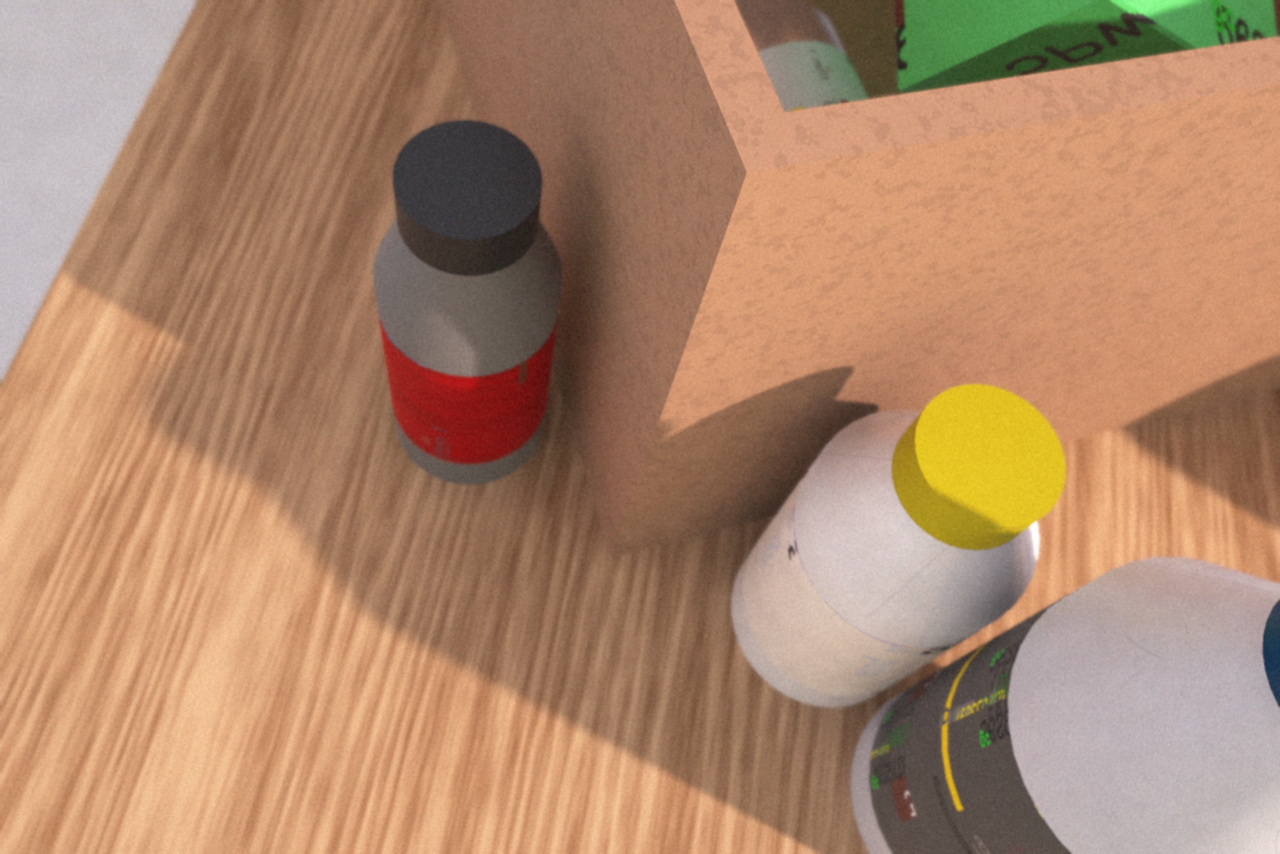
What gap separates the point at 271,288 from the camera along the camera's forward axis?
32.5 cm

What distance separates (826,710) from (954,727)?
0.234ft

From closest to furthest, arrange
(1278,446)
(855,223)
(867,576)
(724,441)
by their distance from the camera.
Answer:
(855,223)
(867,576)
(724,441)
(1278,446)

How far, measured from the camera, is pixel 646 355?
22.2 centimetres

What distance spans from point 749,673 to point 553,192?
0.139m

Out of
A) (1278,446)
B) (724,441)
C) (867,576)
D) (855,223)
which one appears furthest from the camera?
(1278,446)

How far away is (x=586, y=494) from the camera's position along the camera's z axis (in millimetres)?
310

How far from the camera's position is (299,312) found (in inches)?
12.72

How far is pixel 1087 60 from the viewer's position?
23.7cm

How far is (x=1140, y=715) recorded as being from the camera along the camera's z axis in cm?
17.3

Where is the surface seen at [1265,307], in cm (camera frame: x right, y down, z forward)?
(16.2, -3.1, 27.8)

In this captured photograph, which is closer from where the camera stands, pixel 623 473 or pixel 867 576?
pixel 867 576

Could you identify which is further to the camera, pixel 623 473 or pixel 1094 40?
pixel 623 473

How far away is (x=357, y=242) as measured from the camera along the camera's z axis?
33.6 cm

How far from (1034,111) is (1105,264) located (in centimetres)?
6.8

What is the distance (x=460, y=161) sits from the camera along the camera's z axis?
0.219 metres

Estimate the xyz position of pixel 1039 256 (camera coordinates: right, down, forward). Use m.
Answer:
(0.077, -0.033, 0.207)

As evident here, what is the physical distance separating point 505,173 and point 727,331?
6.0cm

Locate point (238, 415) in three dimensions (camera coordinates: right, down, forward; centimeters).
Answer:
(-11.5, -0.3, 30.6)

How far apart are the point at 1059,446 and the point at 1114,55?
92mm

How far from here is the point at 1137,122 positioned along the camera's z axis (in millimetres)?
172

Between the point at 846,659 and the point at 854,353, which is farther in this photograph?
the point at 846,659

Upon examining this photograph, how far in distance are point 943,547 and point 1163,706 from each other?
0.052 metres
